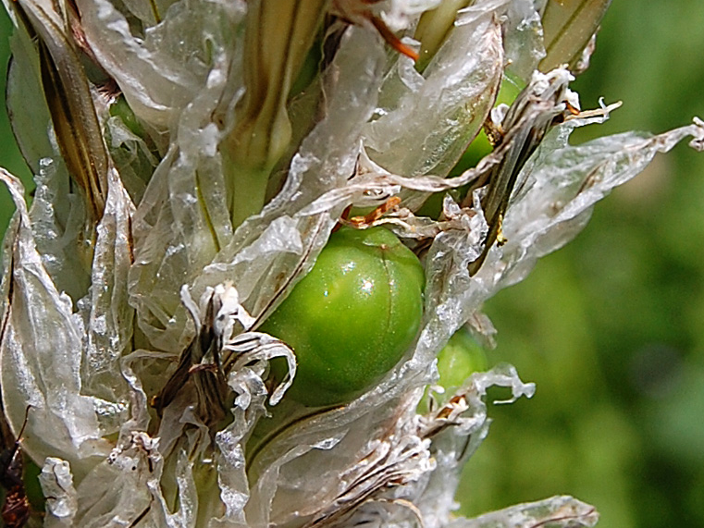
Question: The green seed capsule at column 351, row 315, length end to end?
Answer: 11 millimeters

